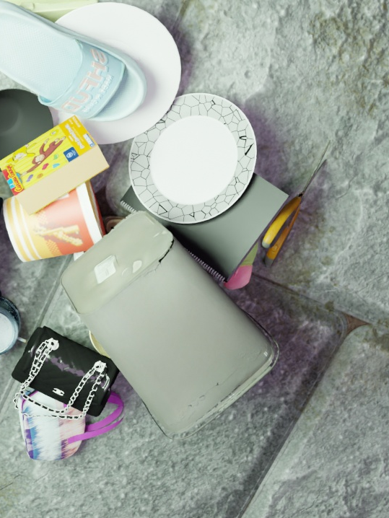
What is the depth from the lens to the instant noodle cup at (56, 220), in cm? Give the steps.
Edges: (7, 233), (100, 214)
Actual span across the view ≈ 13.5 cm
Apparent span = √((100 − 7)² + (233 − 214)²) = 95 px
Focal length ≈ 660 px
Depth = focal length × actual span ÷ apparent span = 660 × 13.5 ÷ 95 = 93.8 cm
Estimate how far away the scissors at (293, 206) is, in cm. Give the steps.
Edges: (329, 140), (267, 265)
Actual span across the view ≈ 20.8 cm
Apparent span = √((329 − 267)² + (265 − 140)²) = 140 px
Depth = focal length × actual span ÷ apparent span = 660 × 20.8 ÷ 140 = 98.1 cm
